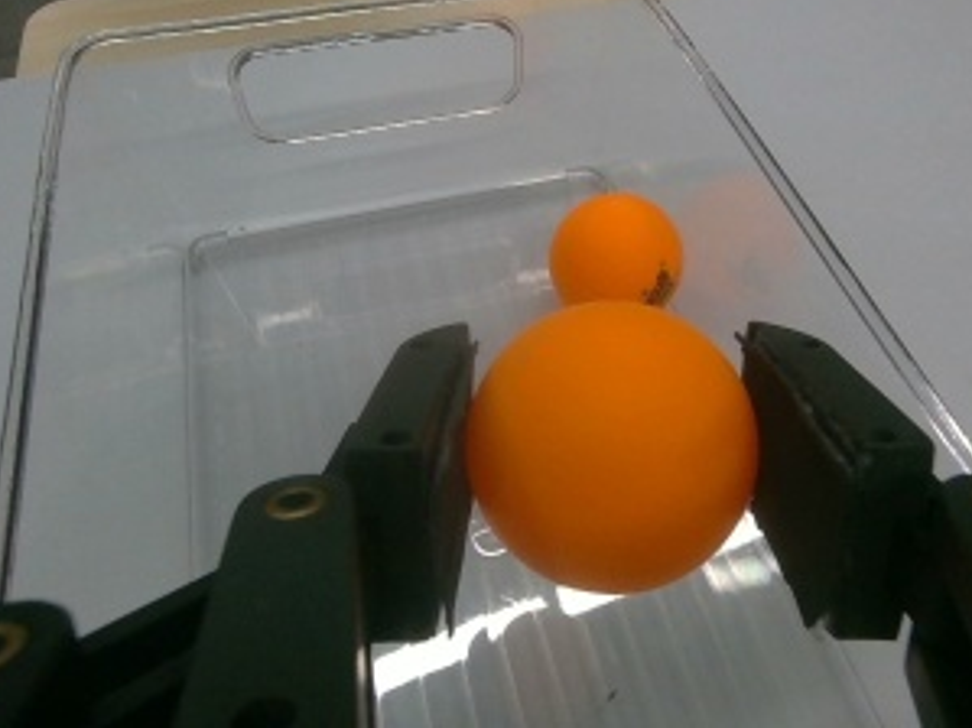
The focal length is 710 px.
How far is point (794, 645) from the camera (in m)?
0.180
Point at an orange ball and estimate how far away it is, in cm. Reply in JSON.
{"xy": [609, 443], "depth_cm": 8.1}
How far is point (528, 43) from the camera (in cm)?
31.5
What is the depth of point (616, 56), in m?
0.313
